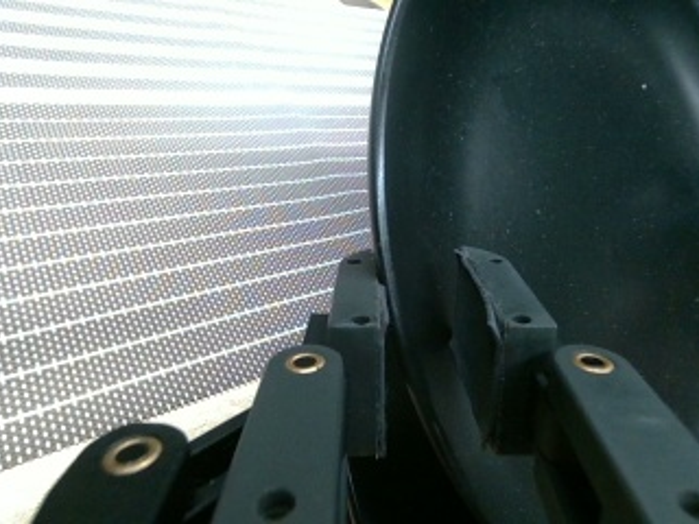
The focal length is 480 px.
Looking at the point at (403,70) and the point at (60,278), the camera sits closer to the point at (403,70).
Along the camera's viewing axis, the point at (641,252) is 0.180 m out.
The direct distance between the point at (42,300) and the point at (60,278) works out to 0.009 m.
Looking at the point at (433,426) and the point at (636,199), what sits nearer the lens is the point at (433,426).
The picture puts the point at (658,36) at a depth of 0.191 m.
distance from the point at (641,252) to the point at (636,199) is roughly 0.021 m
The point at (658,36) and the point at (403,70) are 0.146 m apart.
